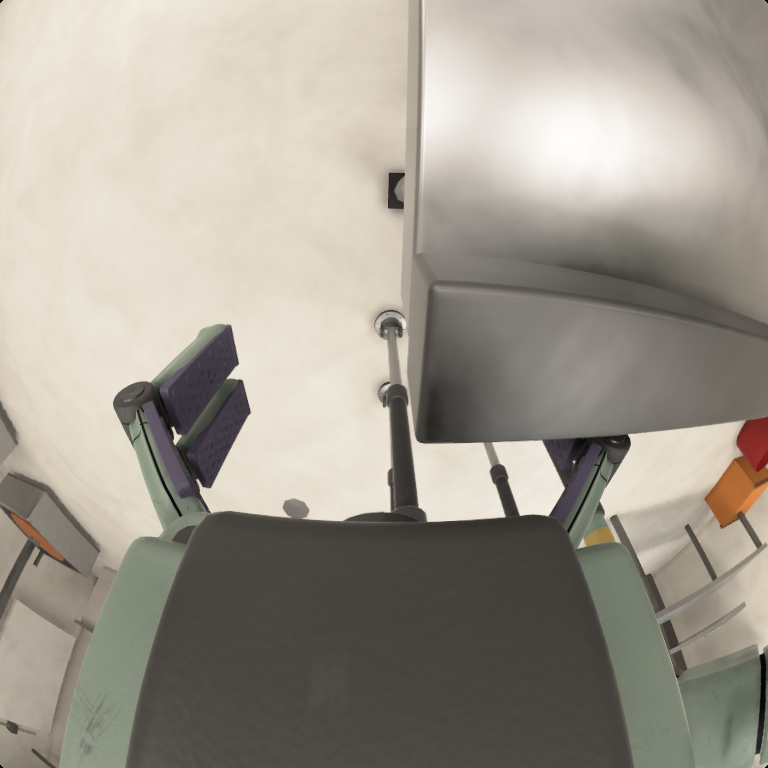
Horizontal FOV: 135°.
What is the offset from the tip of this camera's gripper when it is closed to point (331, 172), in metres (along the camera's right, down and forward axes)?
(-0.140, -0.562, 0.607)

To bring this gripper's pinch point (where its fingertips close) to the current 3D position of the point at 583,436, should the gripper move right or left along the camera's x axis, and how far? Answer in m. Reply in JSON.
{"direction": "right", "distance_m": 0.049}

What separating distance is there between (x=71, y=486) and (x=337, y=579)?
2.96m

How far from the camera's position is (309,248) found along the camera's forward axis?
0.86 m

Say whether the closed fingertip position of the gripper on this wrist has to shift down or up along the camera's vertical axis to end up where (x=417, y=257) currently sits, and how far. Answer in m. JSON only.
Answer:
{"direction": "up", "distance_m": 0.024}

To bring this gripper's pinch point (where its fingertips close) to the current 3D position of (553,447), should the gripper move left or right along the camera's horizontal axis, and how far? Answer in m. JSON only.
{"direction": "right", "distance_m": 0.061}

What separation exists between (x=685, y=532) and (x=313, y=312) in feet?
13.23

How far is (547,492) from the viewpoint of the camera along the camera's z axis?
1.47 m

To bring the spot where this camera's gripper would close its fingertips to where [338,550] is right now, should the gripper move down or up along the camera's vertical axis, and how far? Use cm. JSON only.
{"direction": "down", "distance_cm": 1.6}

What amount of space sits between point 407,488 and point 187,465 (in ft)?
1.26

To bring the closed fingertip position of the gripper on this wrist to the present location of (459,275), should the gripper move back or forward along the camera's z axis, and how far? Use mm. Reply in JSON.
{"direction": "back", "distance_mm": 79}

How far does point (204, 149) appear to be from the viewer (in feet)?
2.19

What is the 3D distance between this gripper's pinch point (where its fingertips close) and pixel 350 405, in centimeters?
102.9

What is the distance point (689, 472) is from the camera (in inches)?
59.93

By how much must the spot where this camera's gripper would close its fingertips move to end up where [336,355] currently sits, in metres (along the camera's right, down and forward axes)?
(-0.152, -0.087, 0.911)

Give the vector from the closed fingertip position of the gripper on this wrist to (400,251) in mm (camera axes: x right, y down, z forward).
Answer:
(48, -368, 733)

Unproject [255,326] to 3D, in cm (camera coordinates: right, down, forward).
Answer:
(-41.3, -18.5, 98.2)

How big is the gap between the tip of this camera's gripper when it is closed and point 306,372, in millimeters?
980

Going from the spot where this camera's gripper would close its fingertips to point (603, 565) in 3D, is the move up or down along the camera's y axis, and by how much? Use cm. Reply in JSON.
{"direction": "down", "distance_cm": 3.2}

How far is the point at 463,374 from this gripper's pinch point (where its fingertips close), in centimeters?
7.6
